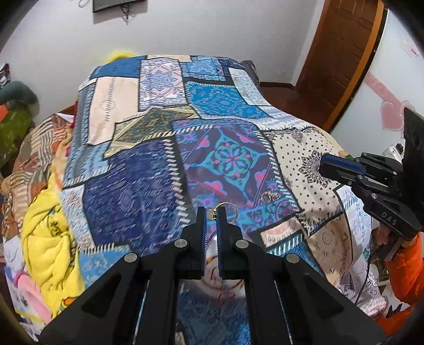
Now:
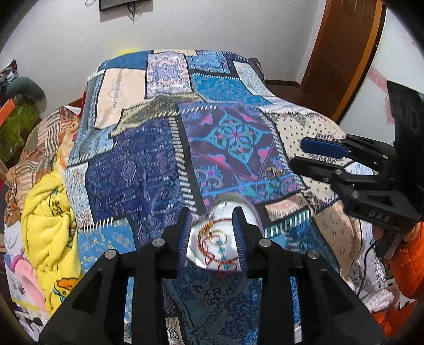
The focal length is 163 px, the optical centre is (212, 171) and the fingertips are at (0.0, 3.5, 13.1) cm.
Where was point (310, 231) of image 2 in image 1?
[302, 253]
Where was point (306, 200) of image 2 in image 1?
[300, 223]
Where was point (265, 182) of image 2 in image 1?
[261, 207]
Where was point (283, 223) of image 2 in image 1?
[277, 248]
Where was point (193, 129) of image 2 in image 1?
[189, 154]
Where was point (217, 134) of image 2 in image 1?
[214, 158]
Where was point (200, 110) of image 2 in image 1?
[196, 130]
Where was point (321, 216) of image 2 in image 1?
[314, 238]
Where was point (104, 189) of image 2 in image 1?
[103, 216]
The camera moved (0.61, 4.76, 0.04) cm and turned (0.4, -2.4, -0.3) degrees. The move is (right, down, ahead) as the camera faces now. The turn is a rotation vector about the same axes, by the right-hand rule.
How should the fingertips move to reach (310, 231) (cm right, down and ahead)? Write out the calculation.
Same point in image 1: (302, 253)
Lens distortion: too large to triangulate
Depth: about 21.3 cm
Right of the camera: about 15.5 cm
Down from the camera: about 9.5 cm
Offset = (right, down, depth) - fingertips = (15.5, 9.5, 21.3) - (0.0, 3.5, 13.1) = (15.5, 6.0, 8.2) cm
If I closed now, would that point be between the fingertips? no
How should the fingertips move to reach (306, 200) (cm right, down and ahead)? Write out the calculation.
Same point in image 1: (300, 223)
Lens distortion: too large to triangulate
Depth: about 24.9 cm
Right of the camera: about 16.5 cm
Down from the camera: about 5.1 cm
Offset = (right, down, depth) - fingertips = (16.5, 5.1, 24.9) - (0.0, 3.5, 13.1) = (16.5, 1.6, 11.8) cm
If I closed now, would that point be between the fingertips? no
